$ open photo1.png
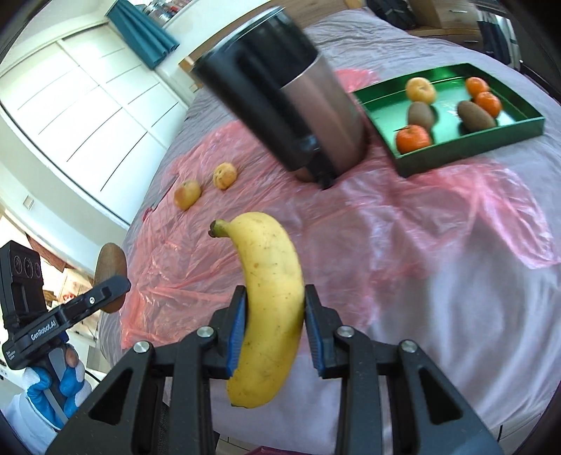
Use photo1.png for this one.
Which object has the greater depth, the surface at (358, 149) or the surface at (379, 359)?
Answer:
The surface at (358, 149).
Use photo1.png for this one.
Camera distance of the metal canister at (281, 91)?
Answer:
7.3 in.
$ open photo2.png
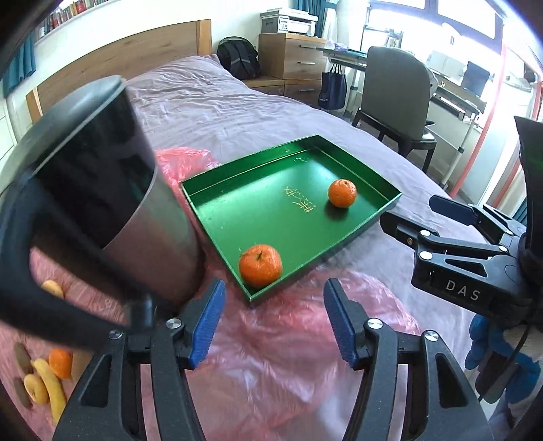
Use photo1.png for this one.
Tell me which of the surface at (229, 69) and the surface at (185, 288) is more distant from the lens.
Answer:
The surface at (185, 288).
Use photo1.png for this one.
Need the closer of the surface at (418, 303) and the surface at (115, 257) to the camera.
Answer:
The surface at (418, 303).
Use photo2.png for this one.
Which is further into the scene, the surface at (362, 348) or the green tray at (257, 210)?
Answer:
The green tray at (257, 210).
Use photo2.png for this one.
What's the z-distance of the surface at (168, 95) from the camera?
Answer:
28.9 in.
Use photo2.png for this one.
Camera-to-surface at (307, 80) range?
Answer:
56.9 in.
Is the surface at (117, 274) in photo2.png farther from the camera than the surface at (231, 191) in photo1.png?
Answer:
No.
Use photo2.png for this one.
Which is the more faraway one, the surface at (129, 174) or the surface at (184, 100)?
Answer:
The surface at (184, 100).
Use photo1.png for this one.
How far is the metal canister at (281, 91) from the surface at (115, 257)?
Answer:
9.1 in.
